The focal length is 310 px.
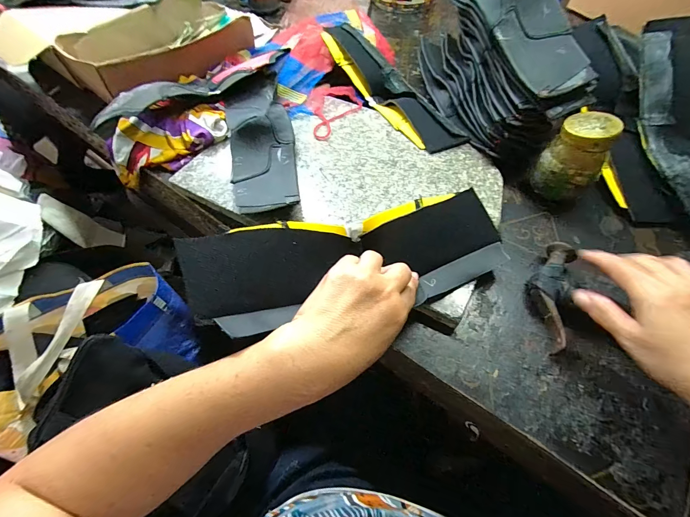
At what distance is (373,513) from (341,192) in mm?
349

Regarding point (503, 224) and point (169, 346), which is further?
point (169, 346)

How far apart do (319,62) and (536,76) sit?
0.343m

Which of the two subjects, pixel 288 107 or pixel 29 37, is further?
pixel 29 37

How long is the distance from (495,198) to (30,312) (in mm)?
632

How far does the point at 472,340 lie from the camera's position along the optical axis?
0.318 m

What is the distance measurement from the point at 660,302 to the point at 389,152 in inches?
12.86

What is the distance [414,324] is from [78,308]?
429mm

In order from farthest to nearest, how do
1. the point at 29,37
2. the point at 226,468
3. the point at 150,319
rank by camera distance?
the point at 29,37 > the point at 150,319 > the point at 226,468

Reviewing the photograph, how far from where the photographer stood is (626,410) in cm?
27.9

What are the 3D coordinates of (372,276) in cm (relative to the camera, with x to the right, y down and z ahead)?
(2.2, 1.4, 24.9)

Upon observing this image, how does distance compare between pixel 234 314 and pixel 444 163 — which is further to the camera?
pixel 444 163

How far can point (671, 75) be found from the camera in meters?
0.388

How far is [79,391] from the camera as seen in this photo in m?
0.318

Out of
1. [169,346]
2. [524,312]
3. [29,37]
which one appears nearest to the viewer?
[524,312]

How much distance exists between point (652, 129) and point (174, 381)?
60.7cm

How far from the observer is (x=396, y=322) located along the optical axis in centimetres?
24.5

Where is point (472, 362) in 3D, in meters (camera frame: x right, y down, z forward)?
(0.125, 0.102, 0.306)

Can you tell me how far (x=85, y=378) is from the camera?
320 millimetres

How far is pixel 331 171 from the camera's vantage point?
425 millimetres

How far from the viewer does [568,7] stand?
0.698m

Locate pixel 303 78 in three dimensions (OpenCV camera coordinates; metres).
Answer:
(-0.070, -0.302, 0.525)

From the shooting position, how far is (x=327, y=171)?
42.4 centimetres
